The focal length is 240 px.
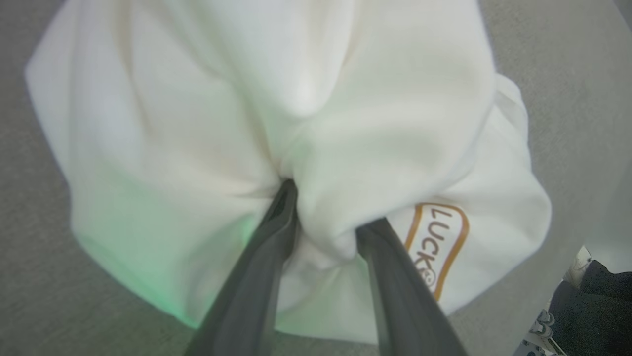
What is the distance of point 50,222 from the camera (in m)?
0.085

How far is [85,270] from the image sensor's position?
0.087 meters

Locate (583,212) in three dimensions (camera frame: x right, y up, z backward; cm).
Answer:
(21.1, -3.5, -17.7)

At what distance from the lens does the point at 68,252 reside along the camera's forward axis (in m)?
0.086

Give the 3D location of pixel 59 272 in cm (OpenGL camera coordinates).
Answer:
(-9.5, -3.8, -8.3)

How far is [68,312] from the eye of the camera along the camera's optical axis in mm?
81

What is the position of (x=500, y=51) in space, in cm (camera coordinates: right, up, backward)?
(13.6, 8.6, -17.2)

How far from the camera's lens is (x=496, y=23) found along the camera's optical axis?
0.174 metres

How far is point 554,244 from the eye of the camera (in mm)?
166

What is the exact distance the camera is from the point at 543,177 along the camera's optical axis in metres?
0.168

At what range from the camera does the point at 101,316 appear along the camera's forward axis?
86 mm

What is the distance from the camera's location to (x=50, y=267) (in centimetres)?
8.2
